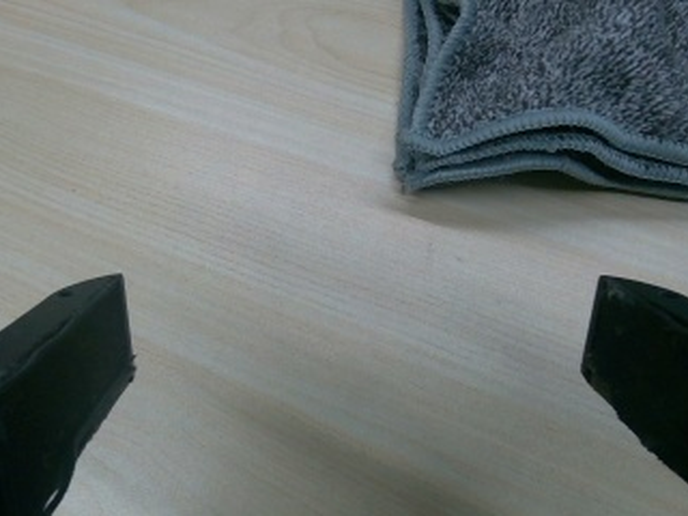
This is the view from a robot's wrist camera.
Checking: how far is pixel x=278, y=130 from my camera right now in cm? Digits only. 17.8
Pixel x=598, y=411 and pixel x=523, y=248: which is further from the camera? pixel x=523, y=248
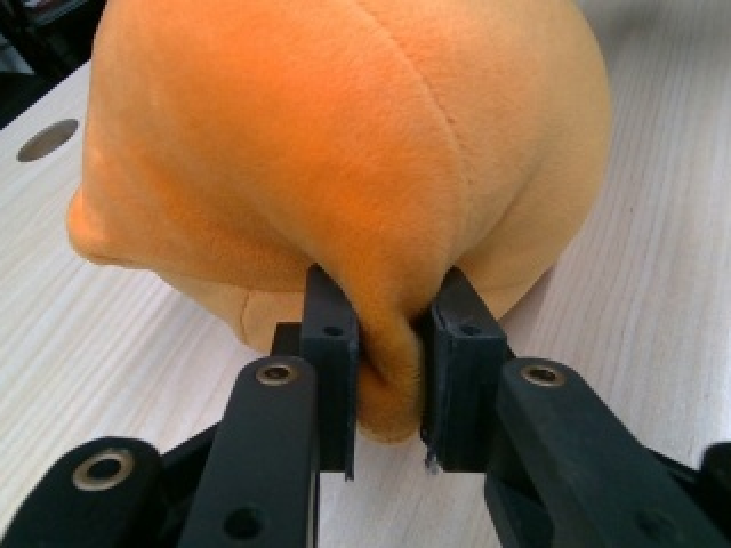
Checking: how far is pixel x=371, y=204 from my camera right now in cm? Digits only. 7.6
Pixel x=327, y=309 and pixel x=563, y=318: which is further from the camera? pixel x=563, y=318
